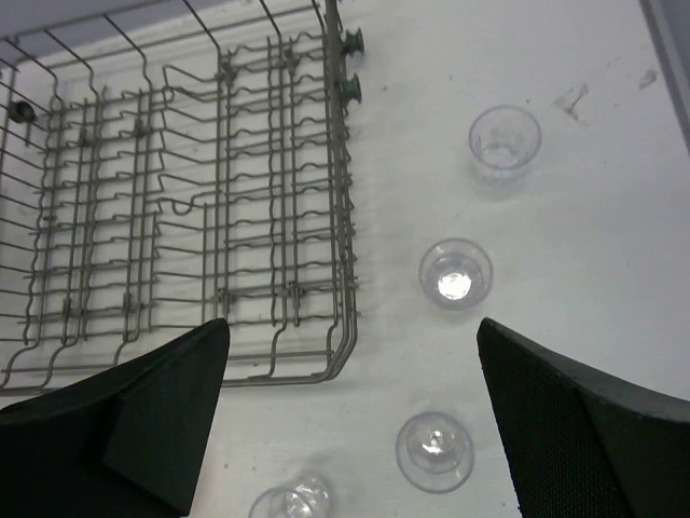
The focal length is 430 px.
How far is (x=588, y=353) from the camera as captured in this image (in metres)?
0.40

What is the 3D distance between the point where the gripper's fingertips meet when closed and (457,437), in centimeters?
30.9

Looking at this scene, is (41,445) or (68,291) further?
(68,291)

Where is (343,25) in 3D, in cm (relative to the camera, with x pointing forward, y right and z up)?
(52.5, -1.3, 30.0)

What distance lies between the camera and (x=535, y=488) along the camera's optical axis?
0.339 feet

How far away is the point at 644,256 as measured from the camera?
0.41 m

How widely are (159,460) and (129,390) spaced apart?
0.02 meters

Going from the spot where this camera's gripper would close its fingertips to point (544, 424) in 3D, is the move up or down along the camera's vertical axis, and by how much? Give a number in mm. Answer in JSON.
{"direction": "down", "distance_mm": 19}

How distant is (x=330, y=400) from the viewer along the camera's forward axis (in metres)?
0.44

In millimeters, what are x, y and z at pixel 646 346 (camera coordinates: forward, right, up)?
(389, 272, -75)

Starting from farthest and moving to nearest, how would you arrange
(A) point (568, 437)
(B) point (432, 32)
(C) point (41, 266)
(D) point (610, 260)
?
(C) point (41, 266)
(B) point (432, 32)
(D) point (610, 260)
(A) point (568, 437)

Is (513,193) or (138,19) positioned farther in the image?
(138,19)

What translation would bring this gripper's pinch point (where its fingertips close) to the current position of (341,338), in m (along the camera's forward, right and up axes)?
(0.298, -0.011, -0.058)

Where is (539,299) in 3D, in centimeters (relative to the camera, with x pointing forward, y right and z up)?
(41.6, 18.4, -3.3)

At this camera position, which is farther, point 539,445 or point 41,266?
point 41,266

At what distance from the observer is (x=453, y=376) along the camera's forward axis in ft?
1.37

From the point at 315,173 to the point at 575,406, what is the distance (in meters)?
0.44

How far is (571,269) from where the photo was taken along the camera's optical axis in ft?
1.36

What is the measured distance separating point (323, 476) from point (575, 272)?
1.057 ft

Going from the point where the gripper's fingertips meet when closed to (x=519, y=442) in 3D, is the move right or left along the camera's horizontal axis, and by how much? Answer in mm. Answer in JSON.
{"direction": "right", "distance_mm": 46}

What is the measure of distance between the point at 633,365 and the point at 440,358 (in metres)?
0.18

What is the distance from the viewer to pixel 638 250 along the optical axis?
407 millimetres

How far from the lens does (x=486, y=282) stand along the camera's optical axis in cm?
42.5

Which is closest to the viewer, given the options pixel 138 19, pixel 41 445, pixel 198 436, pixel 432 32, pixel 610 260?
pixel 41 445

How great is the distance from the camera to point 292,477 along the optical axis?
0.43 meters

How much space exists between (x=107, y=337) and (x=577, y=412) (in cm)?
54.3

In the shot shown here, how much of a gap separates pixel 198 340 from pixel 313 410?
344 millimetres
